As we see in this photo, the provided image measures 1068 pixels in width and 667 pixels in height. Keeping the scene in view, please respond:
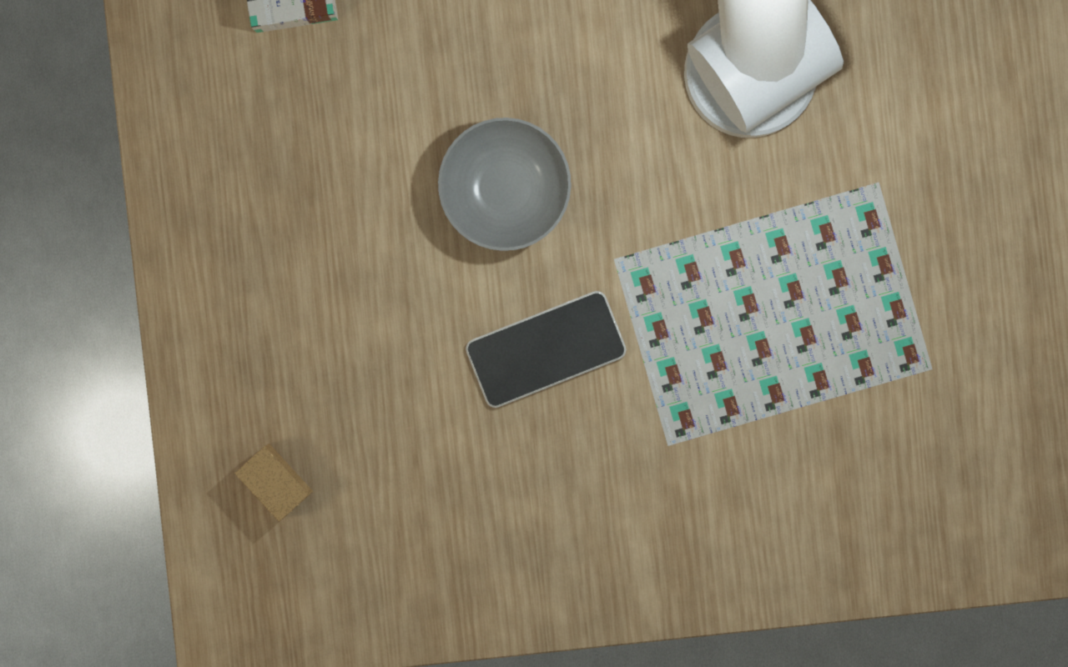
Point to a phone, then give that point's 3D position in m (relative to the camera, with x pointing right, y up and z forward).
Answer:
(546, 349), at (0.013, -0.017, 1.846)

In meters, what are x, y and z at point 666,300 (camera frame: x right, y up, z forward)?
(0.143, 0.036, 1.853)

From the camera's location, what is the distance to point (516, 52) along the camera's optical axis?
72.75 inches

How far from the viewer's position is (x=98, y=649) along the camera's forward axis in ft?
9.179

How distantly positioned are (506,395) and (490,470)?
0.084 m

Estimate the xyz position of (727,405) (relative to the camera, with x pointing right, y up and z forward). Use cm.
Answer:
(20.9, -7.8, 185.5)

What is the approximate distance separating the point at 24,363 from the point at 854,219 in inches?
59.47

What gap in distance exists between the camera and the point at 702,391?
1855mm

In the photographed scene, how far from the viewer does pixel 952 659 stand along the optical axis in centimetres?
279.6

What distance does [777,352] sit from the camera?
6.082ft

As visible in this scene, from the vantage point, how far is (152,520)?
2.793 m

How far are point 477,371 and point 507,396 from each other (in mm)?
42

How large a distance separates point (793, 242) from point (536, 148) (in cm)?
29.5

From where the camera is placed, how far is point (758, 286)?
1852mm

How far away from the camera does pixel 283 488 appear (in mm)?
1822
